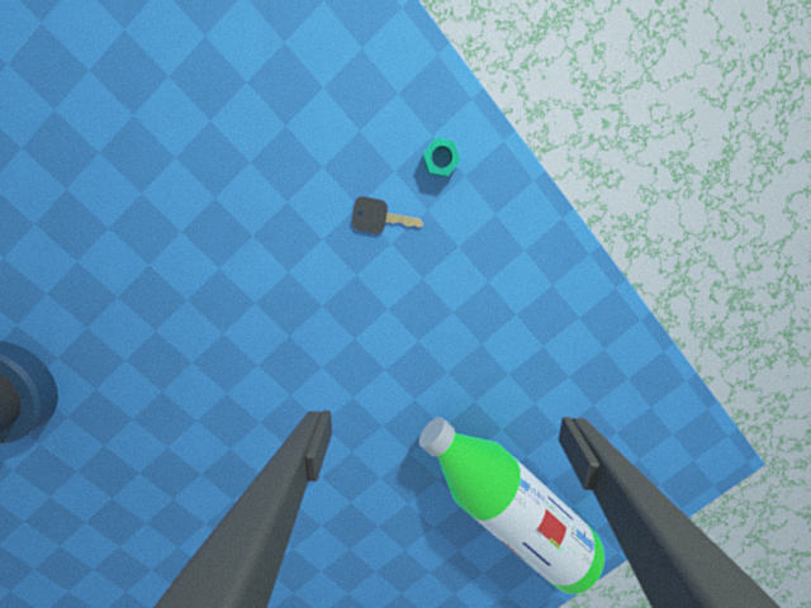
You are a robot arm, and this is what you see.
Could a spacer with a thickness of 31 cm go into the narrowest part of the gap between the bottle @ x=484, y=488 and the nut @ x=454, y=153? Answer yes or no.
No
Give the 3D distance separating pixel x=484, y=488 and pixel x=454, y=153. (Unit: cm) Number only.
27
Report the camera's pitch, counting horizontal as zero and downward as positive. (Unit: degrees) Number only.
77
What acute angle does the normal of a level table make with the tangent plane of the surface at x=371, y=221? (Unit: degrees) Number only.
90
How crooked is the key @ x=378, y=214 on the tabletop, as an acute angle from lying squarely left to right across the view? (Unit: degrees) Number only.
10
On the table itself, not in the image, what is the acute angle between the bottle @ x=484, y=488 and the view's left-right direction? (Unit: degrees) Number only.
45
